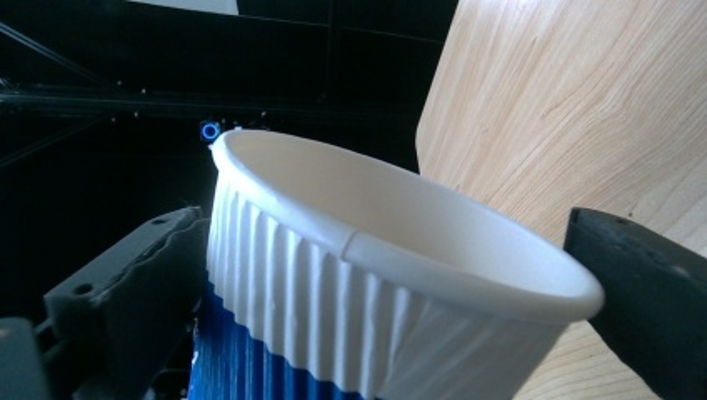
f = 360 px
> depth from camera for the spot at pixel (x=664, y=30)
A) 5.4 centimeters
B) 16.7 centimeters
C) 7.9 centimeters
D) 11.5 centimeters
B)
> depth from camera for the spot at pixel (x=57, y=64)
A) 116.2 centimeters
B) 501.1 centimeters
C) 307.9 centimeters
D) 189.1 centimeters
A)
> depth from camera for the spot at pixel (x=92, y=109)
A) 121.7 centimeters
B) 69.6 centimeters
A)
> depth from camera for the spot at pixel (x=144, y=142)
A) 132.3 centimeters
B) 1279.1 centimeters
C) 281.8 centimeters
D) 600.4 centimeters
A)
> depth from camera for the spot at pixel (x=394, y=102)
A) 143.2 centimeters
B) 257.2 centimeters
A)
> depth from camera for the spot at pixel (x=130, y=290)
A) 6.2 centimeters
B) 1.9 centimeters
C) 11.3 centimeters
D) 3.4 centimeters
A)
